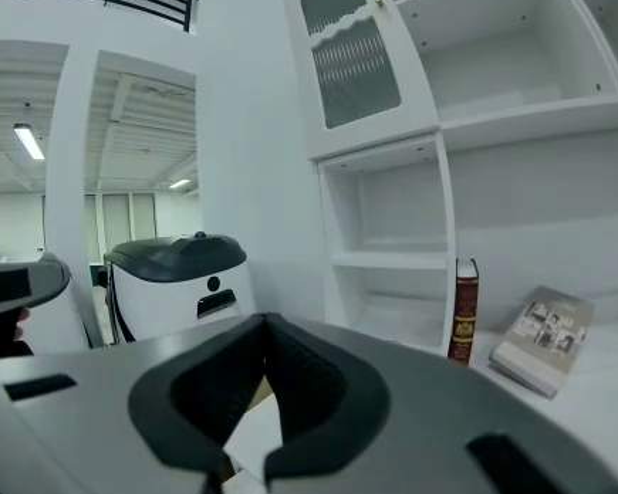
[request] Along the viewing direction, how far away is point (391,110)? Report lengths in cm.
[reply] 38 cm
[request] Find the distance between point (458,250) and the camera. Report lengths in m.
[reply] 0.59 m
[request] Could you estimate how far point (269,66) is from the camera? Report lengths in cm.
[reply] 82 cm
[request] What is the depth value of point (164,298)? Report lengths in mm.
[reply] 572 mm
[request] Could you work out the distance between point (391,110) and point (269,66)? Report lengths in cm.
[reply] 85 cm
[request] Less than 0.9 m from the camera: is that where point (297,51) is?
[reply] yes
